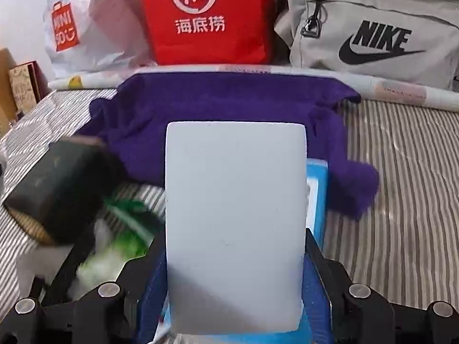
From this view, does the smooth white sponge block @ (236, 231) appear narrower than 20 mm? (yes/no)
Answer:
no
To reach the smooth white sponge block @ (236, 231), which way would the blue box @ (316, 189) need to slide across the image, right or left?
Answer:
left
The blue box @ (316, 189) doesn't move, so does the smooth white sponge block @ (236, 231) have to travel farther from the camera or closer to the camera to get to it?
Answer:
farther
